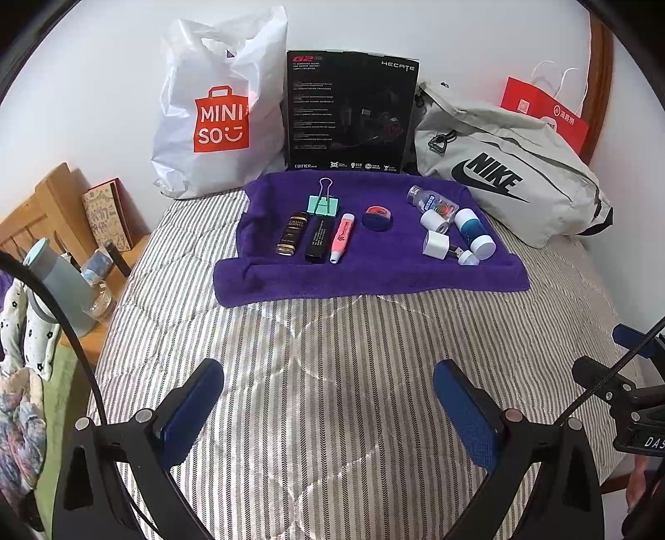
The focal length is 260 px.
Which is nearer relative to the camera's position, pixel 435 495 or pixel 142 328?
pixel 435 495

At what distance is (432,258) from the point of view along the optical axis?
30.8cm

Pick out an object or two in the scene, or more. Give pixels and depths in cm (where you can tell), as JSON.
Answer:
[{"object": "round blue tin", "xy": [377, 218], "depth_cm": 32.6}, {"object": "grey-blue kettle", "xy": [58, 283]}, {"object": "blue-white container", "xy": [474, 235], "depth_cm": 30.1}, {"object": "purple towel", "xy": [374, 274], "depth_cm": 25.3}, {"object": "white Miniso bag", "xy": [216, 121], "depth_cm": 28.1}, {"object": "red paper bag", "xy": [545, 112]}]

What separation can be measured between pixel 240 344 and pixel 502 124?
51.7 cm

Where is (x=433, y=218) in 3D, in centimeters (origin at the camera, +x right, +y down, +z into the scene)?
(14.4, -9.7, 32.1)

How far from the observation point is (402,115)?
350 millimetres

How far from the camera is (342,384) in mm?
216

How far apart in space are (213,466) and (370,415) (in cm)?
14.6

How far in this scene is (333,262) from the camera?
0.293m

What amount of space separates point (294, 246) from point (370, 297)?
0.358ft

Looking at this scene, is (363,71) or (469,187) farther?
(469,187)

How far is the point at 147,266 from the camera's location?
0.975 feet

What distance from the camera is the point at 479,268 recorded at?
257 mm

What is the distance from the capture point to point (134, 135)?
390 millimetres

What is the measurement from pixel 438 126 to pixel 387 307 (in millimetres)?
348

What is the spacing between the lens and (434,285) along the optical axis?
0.275 metres

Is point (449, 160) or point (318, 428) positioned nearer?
point (318, 428)

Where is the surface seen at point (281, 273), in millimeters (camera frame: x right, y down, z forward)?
(-46, -15, 248)
